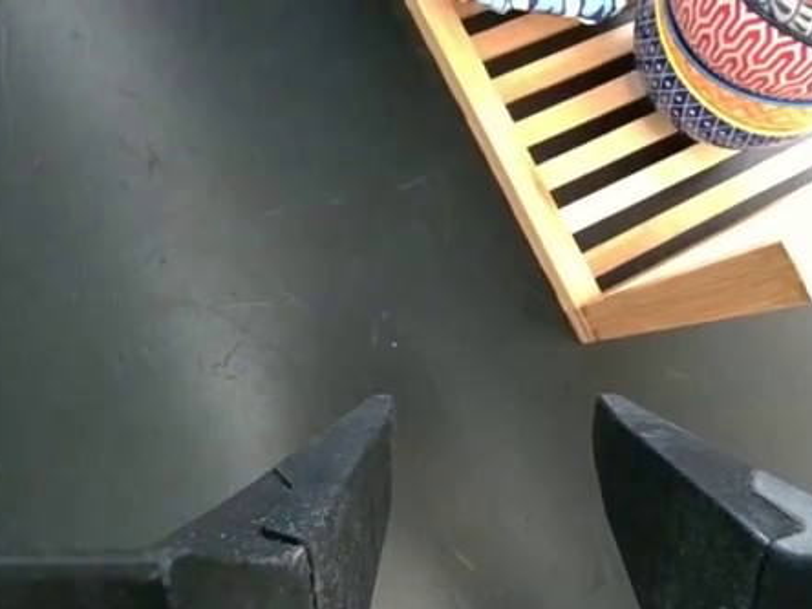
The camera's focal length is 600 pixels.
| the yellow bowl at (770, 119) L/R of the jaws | Right |
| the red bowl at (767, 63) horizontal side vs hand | Right |
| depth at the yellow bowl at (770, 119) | 25.5 cm |
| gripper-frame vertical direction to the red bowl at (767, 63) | Up |
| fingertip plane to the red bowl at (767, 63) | 15.6 cm |
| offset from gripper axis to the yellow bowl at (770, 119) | Right by 12.5 cm; up by 5.0 cm |
